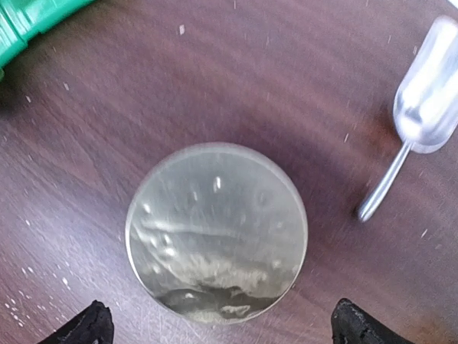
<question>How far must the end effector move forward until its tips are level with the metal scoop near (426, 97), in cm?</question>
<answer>8.6</answer>
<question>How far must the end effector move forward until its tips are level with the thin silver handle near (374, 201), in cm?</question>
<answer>7.4</answer>
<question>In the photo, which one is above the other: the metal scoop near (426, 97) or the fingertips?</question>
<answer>the metal scoop near (426, 97)</answer>
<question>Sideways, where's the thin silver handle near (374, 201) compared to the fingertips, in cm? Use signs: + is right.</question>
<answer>10.6</answer>
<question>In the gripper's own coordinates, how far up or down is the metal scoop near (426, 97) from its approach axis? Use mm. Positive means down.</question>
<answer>-86</answer>
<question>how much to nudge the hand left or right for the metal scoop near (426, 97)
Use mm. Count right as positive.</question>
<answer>147</answer>
